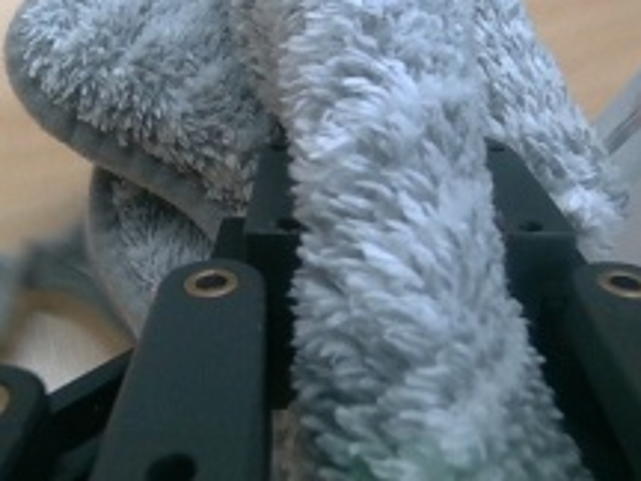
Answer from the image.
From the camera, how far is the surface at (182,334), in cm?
6.8 centimeters
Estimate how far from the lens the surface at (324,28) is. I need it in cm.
8.2 centimeters
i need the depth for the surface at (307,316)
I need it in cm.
7.5 centimeters
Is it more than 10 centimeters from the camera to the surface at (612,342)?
No
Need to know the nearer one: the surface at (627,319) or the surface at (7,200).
The surface at (627,319)
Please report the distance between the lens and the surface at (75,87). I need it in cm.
10.6 centimeters
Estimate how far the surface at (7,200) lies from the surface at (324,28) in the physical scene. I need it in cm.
15.4 centimeters
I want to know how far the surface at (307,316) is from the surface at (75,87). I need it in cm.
6.0 centimeters
